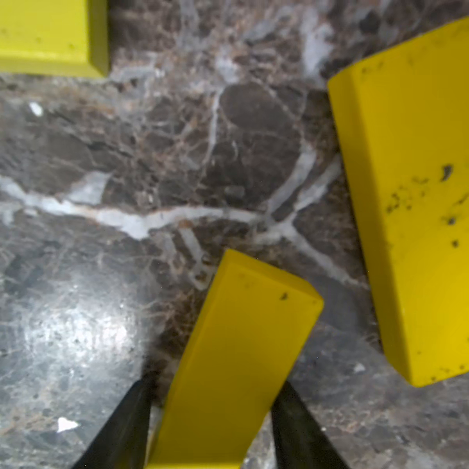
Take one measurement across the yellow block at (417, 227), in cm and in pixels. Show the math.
Physical size ≈ 9.0 cm
Edge pixels: (402, 43), (431, 382)
Apparent size = √((431 - 402)² + (382 - 43)²) = 340 px
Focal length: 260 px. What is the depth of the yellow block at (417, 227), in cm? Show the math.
Distance = focal length · physical size / apparent size = 260 · 9.0 / 340 = 6.9 cm
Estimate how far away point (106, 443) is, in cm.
6.5
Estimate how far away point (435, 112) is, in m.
0.06
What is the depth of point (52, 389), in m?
0.10
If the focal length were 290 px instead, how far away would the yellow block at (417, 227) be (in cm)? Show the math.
Distance = focal length · physical size / apparent size = 290 · 9.0 / 340 = 7.7 cm
